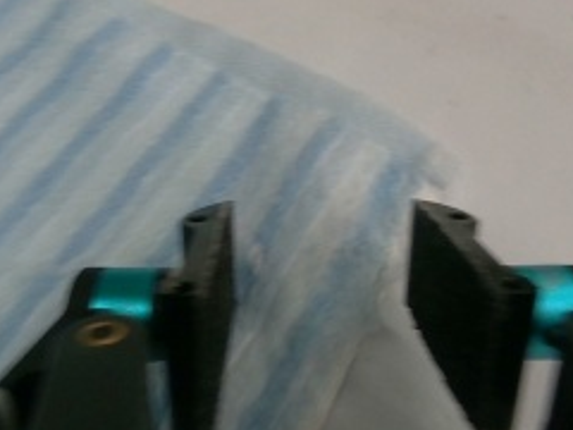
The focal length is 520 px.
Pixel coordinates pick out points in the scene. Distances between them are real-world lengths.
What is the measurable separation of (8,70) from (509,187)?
0.139m

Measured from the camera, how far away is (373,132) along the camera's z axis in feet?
0.454

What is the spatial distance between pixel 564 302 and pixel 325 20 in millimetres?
116

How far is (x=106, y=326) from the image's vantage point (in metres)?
0.066

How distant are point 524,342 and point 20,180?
0.378 ft

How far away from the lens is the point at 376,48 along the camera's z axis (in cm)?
15.4

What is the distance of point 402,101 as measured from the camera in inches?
5.68

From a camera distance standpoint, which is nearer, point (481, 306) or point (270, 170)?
point (481, 306)

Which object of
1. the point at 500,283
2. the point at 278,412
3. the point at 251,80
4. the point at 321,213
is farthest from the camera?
the point at 251,80

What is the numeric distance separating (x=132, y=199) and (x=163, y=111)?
0.093ft

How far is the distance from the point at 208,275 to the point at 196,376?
14 mm

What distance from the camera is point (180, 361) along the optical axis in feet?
0.235

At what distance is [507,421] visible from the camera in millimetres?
73

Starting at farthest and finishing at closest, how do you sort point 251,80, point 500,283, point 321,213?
1. point 251,80
2. point 321,213
3. point 500,283

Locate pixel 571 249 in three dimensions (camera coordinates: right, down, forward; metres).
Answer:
(0.067, 0.008, 0.124)

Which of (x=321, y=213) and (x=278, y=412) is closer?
(x=278, y=412)

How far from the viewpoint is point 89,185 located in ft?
0.413

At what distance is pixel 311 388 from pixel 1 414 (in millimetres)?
61

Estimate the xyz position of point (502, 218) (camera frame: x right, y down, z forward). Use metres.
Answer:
(0.052, 0.001, 0.127)

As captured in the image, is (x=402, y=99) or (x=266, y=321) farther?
(x=402, y=99)

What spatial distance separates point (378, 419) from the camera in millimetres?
103

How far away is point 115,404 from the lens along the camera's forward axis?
0.053 meters

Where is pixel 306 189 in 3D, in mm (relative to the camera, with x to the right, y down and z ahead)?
(5, -6, 128)
